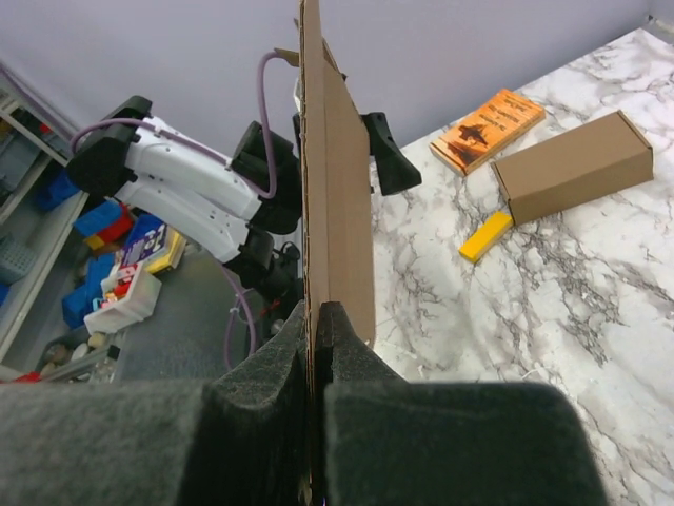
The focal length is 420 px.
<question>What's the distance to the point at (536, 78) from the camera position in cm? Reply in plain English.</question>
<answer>It's about 81.8 centimetres away.</answer>
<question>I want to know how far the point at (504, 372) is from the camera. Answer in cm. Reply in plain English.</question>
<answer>Close to 49.7 centimetres.</answer>
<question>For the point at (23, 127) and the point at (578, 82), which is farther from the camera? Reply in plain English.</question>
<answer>I'd go with the point at (23, 127).</answer>
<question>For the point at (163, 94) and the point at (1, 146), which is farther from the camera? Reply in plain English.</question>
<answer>The point at (1, 146) lies farther out.</answer>
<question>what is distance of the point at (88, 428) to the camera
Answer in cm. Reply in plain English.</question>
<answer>It's roughly 3.2 centimetres from the lens.</answer>
